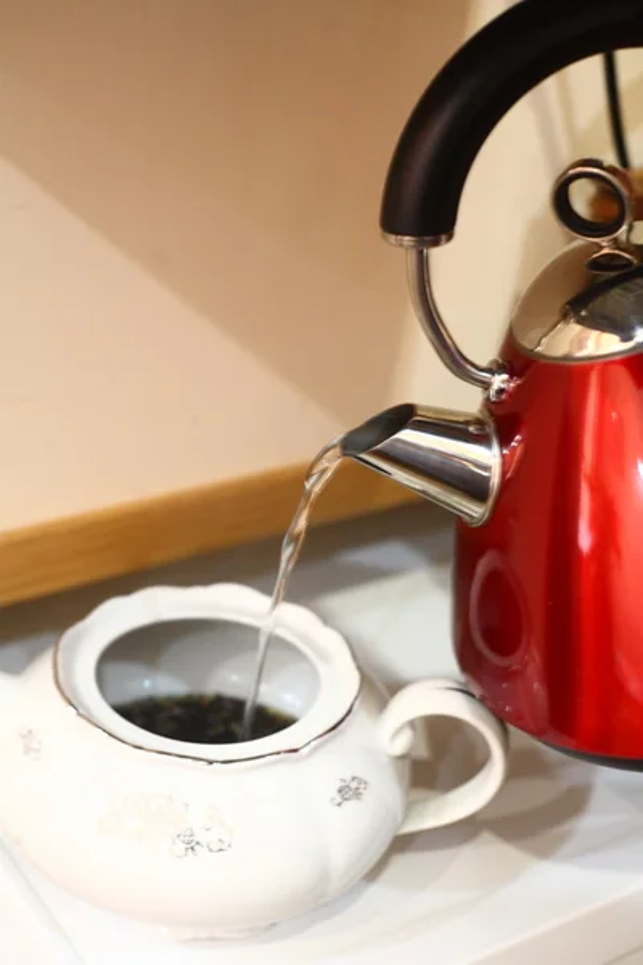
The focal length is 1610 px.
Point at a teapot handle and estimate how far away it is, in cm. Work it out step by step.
Pixel: (446, 708)
Edges: (426, 681), (462, 819)
Apparent size = √((462 − 426)² + (819 − 681)²) = 143 px
Real size ≈ 5.4 cm
Distance = focal length × real size / apparent size = 1610 × 5.4 / 143 = 60.8 cm
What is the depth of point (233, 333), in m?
0.724
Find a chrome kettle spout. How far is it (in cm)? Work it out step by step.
Pixel: (433, 455)
Edges: (357, 427), (499, 481)
Apparent size = √((499 − 357)² + (481 − 427)²) = 152 px
Real size ≈ 5.6 cm
Distance = focal length × real size / apparent size = 1610 × 5.6 / 152 = 59.3 cm
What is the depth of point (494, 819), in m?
0.669
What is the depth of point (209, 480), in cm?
75.5
